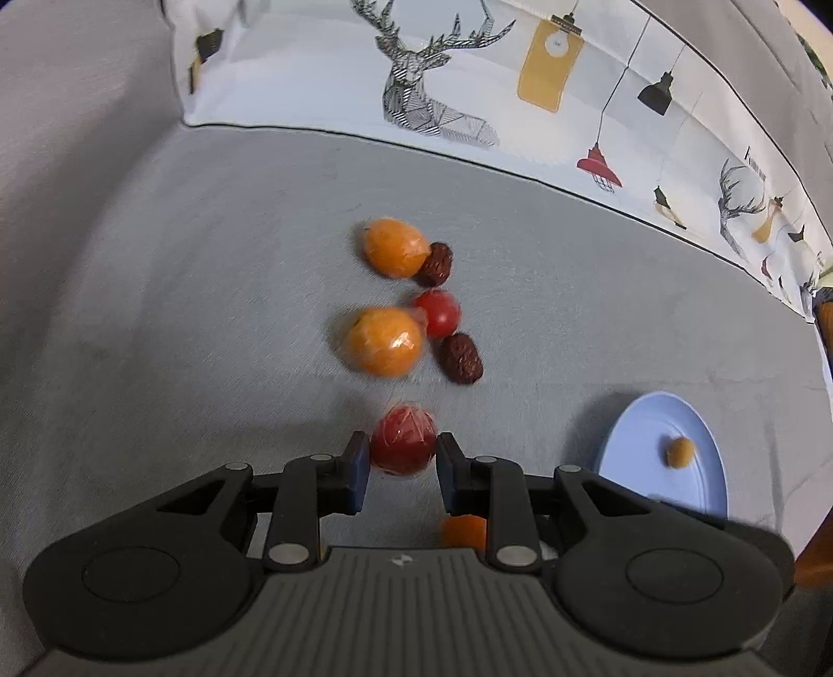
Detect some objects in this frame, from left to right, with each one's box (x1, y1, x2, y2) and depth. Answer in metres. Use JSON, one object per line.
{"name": "orange tangerine", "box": [344, 307, 423, 378], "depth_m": 0.195}
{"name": "orange tangerine", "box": [364, 217, 431, 279], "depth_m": 0.228}
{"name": "red cherry tomato", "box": [413, 290, 461, 340], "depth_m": 0.223}
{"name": "small brown nut", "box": [415, 242, 453, 287], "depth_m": 0.243}
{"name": "small brown nut", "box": [438, 333, 484, 385], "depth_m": 0.226}
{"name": "light blue plate", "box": [597, 391, 727, 517], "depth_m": 0.254}
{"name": "small brown nut", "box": [666, 437, 696, 469], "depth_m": 0.259}

